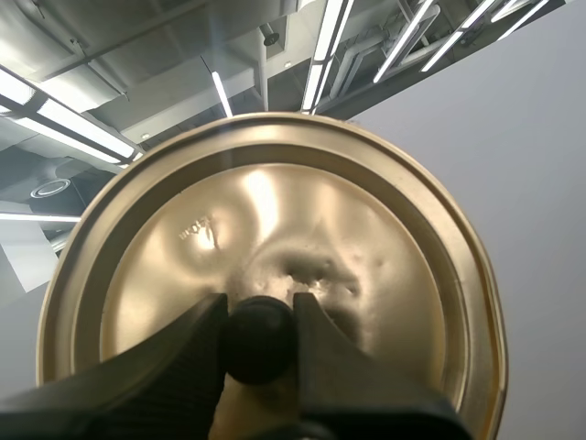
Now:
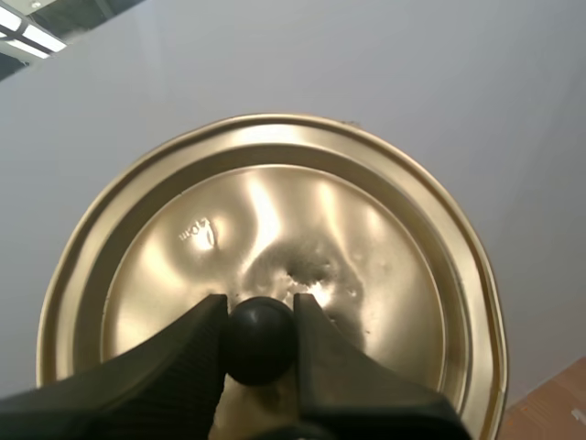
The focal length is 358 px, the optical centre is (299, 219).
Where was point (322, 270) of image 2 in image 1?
moved
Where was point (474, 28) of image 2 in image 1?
[545, 184]
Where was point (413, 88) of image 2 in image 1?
[489, 237]
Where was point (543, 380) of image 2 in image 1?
out of view
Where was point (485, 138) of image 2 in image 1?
[571, 285]
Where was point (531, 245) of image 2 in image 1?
out of view
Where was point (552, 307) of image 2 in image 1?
out of view
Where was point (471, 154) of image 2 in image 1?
[557, 301]
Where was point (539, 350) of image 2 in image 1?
out of view
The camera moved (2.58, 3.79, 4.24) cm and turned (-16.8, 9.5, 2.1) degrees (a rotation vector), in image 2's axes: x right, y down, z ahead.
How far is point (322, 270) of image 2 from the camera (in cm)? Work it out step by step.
In image 1: it moved, so can't triangulate
Estimated depth: about 14.4 cm
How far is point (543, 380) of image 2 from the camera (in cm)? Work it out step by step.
In image 1: out of view, so can't triangulate
Estimated depth: about 61.8 cm
